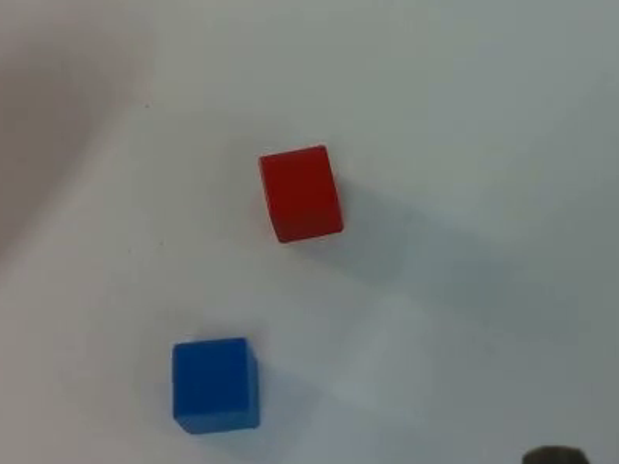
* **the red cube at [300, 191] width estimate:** 2.9 cm
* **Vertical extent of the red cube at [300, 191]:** 2.9 cm
